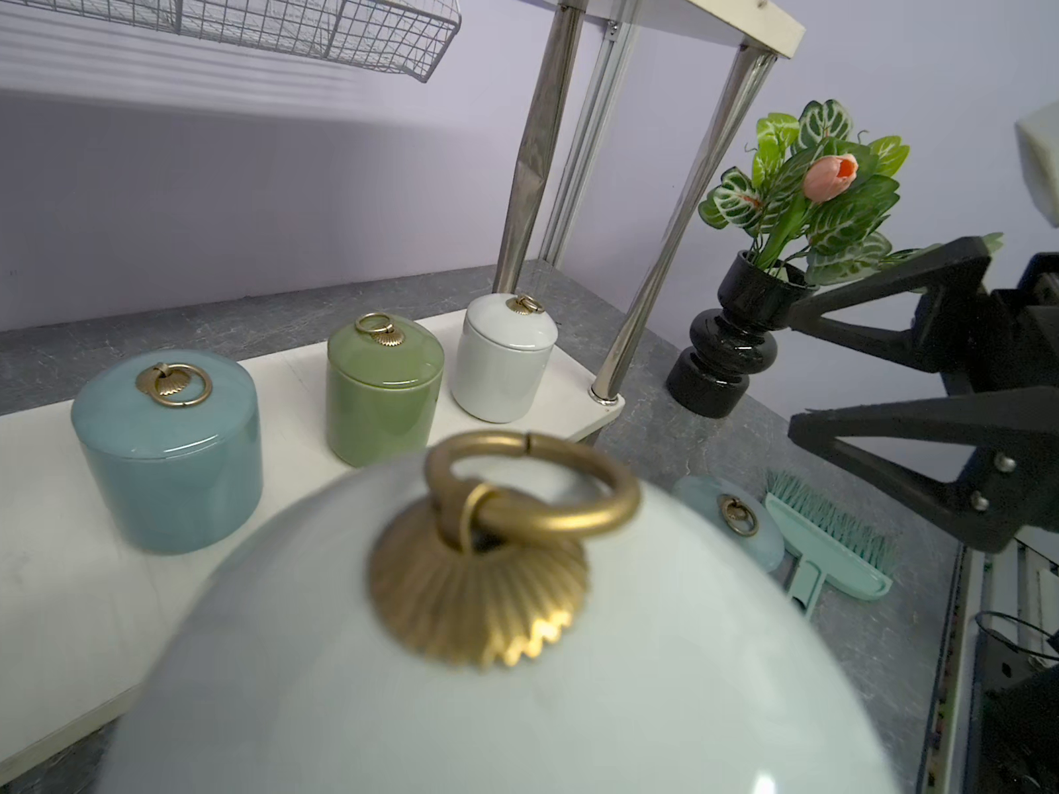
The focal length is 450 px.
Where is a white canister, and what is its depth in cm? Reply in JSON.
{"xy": [509, 329], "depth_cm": 32.9}
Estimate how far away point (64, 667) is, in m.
0.19
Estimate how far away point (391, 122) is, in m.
0.58
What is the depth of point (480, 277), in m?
0.75
